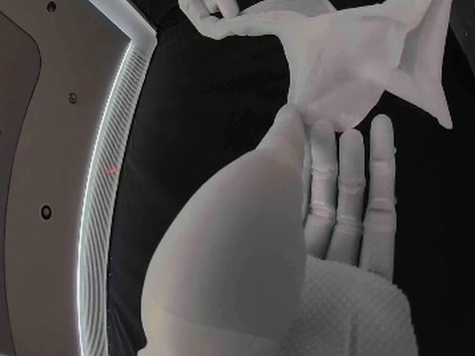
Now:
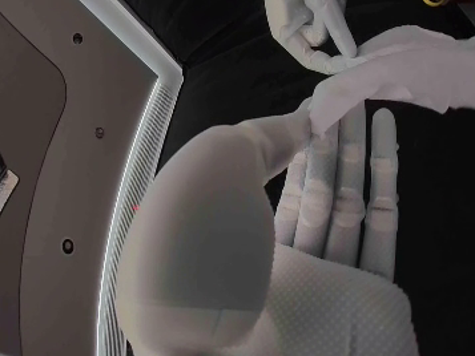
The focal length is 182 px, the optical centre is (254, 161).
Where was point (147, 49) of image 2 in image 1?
[120, 13]
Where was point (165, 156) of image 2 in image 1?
[139, 118]
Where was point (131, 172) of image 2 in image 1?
[104, 134]
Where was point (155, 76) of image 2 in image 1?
[127, 39]
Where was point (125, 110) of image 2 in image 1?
[98, 74]
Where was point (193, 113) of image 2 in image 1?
[167, 77]
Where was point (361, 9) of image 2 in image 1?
out of view
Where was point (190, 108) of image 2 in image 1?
[161, 69]
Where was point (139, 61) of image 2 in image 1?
[111, 25]
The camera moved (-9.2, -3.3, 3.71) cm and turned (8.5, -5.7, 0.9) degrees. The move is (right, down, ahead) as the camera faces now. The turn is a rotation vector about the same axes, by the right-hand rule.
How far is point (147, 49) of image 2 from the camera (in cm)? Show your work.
Match in image 1: (120, 13)
Lens distortion: too large to triangulate
Depth ≈ 110.8 cm
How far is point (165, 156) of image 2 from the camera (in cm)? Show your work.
Match in image 1: (139, 118)
Lens distortion: too large to triangulate
Depth ≈ 115.0 cm
